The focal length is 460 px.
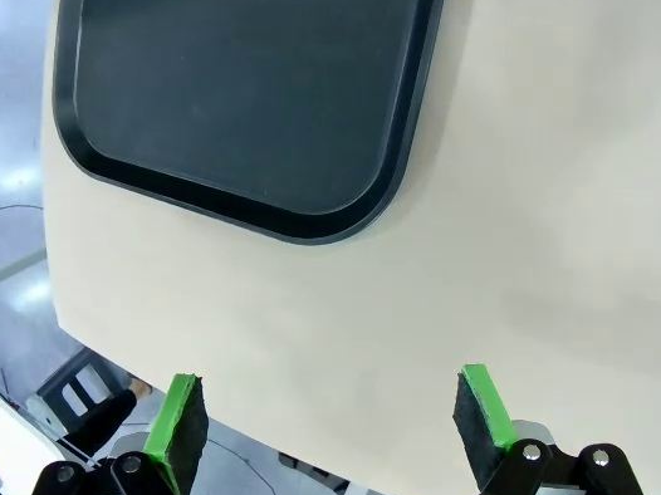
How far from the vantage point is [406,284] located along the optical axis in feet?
0.823

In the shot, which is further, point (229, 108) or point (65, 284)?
point (65, 284)

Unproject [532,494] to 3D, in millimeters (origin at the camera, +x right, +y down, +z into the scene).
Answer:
(41, 50, 77)

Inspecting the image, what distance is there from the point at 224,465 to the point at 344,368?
1.763 m

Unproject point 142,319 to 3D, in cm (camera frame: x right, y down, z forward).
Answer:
(-15.2, 5.8, 34.4)

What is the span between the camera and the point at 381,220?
24.4 cm

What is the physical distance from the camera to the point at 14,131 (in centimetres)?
157.8

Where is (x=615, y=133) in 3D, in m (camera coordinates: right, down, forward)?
(0.137, -0.055, 0.185)

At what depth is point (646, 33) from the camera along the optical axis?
0.531 feet

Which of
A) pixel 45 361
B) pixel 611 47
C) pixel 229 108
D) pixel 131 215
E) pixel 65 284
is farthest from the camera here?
pixel 45 361

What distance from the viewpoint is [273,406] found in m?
0.322

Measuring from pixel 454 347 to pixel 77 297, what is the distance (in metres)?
0.327

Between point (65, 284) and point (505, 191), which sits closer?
point (505, 191)

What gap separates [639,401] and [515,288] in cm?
11.3

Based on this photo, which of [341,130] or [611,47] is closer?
[611,47]

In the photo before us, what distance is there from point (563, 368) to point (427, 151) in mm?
146

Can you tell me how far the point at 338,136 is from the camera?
0.234 metres

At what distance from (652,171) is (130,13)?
32.0 centimetres

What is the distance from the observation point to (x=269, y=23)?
0.737 ft

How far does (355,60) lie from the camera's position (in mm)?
217

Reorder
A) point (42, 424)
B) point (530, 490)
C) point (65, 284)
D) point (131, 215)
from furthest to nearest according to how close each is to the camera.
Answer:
point (42, 424) > point (65, 284) > point (131, 215) > point (530, 490)

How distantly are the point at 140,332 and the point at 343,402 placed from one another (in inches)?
7.03

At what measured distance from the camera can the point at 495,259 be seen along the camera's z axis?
0.748ft
